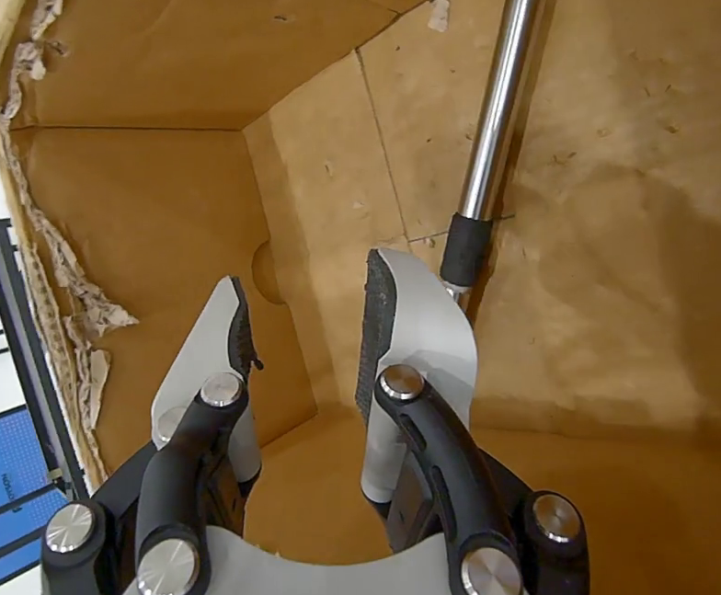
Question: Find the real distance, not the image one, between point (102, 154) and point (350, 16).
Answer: roughly 152 millimetres

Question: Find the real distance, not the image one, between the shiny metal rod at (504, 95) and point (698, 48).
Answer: roughly 71 millimetres

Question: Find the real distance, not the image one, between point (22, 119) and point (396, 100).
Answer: roughly 186 millimetres

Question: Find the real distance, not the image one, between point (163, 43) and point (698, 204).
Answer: roughly 227 millimetres

